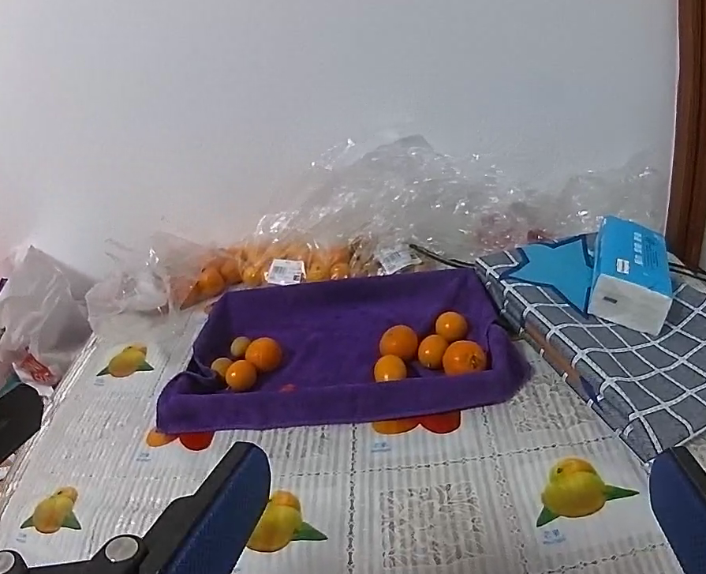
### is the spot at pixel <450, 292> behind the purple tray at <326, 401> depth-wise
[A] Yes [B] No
[A] Yes

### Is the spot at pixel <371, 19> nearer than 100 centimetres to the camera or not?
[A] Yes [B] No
[A] Yes

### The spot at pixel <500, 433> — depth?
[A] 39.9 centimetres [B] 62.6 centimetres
[A] 39.9 centimetres

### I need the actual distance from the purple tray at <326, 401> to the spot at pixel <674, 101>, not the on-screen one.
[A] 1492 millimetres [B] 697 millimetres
[B] 697 millimetres

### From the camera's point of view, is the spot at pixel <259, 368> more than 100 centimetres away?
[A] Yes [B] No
[B] No

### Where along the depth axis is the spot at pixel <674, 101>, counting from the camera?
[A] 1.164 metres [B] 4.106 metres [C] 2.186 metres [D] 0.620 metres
[D] 0.620 metres

